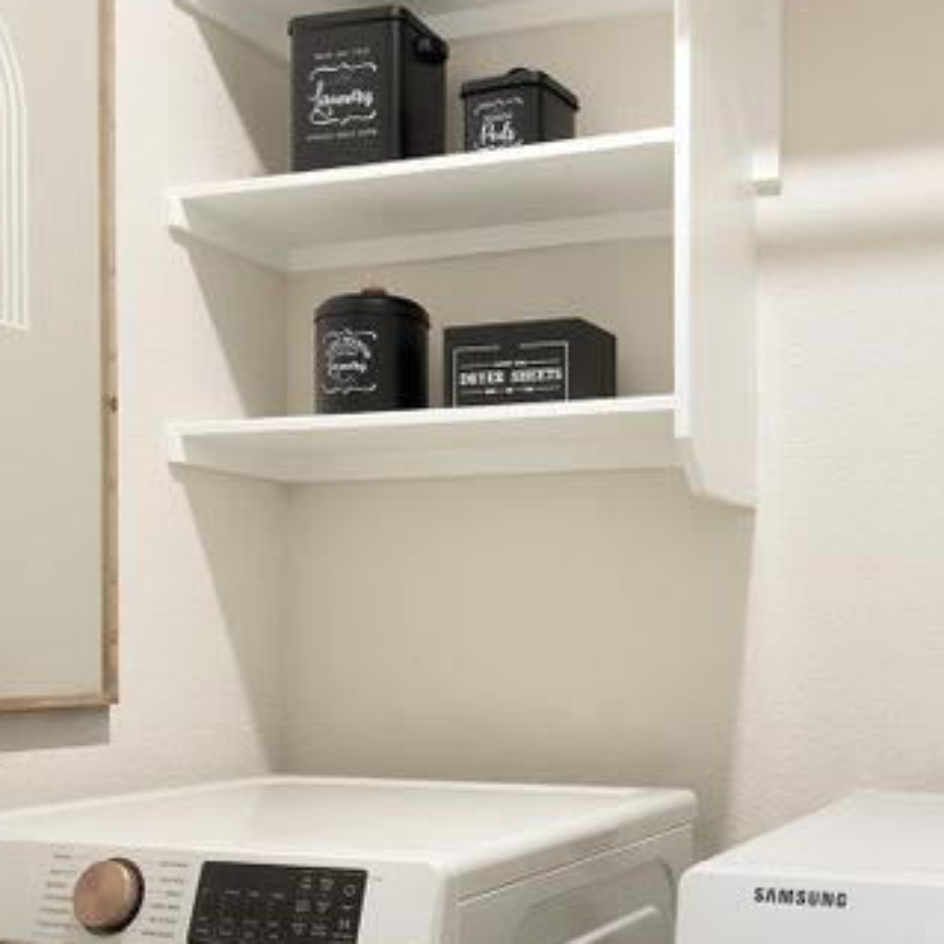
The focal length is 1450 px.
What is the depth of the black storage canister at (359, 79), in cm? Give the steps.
Edge pixels: (371, 6), (371, 165)
Physical size ≈ 20.2 cm
Size in the image = 165 − 6 = 159 px
Distance from the camera = focal length × physical size / size in the image = 1450 × 20.2 / 159 = 184.2 cm
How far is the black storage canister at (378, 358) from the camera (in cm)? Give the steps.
Edge pixels: (371, 287), (371, 413)
Physical size ≈ 16.1 cm
Size in the image = 413 − 287 = 126 px
Distance from the camera = focal length × physical size / size in the image = 1450 × 16.1 / 126 = 185.3 cm
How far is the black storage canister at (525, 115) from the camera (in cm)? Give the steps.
Edge pixels: (460, 114), (577, 99)
Physical size ≈ 14.8 cm
Size in the image = √((577 − 460)² + (114 − 99)²) = 118 px
Distance from the camera = focal length × physical size / size in the image = 1450 × 14.8 / 118 = 181.9 cm
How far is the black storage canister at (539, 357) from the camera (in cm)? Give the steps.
Edge pixels: (441, 367), (617, 357)
Physical size ≈ 22.0 cm
Size in the image = √((617 − 441)² + (367 − 357)²) = 176 px
Distance from the camera = focal length × physical size / size in the image = 1450 × 22.0 / 176 = 181.2 cm
